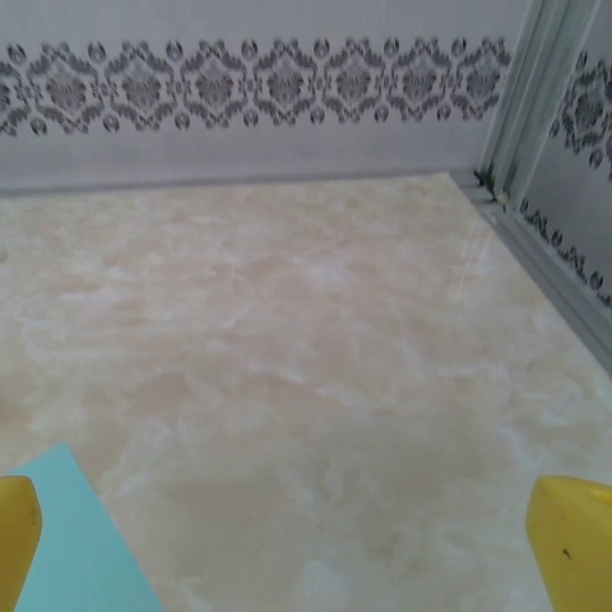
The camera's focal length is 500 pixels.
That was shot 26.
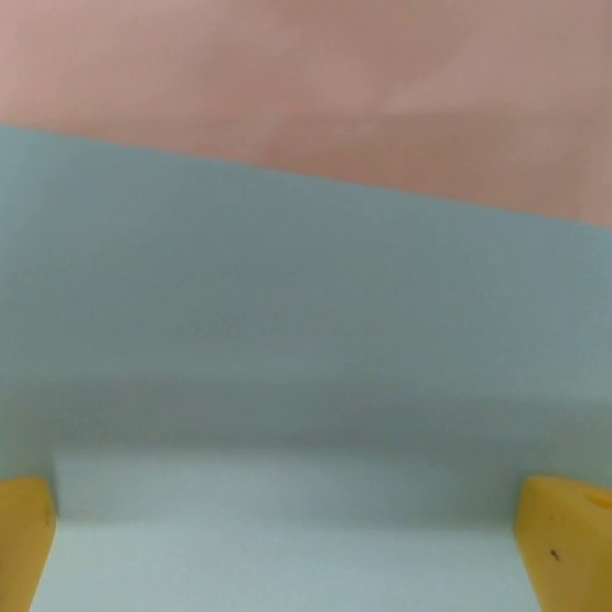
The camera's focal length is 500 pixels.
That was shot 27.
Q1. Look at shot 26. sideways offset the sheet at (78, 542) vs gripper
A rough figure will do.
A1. 8 centimeters to the left

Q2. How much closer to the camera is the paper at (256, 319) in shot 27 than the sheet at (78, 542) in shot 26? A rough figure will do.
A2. 12 centimeters

